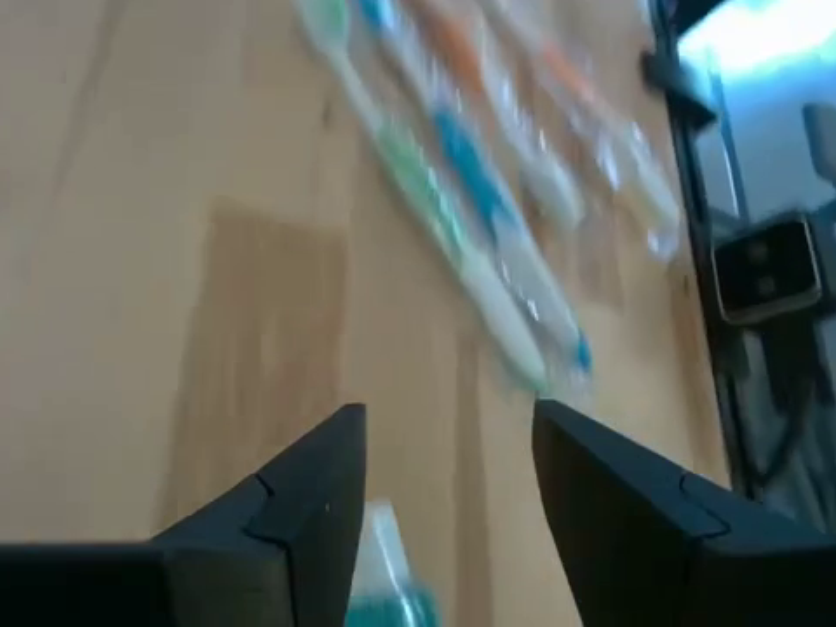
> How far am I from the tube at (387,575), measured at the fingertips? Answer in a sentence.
I estimate 6.3 cm.
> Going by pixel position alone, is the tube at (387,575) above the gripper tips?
No.
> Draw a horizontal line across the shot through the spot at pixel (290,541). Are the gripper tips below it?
No.
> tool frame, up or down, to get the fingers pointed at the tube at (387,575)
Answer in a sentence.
You'd move down.
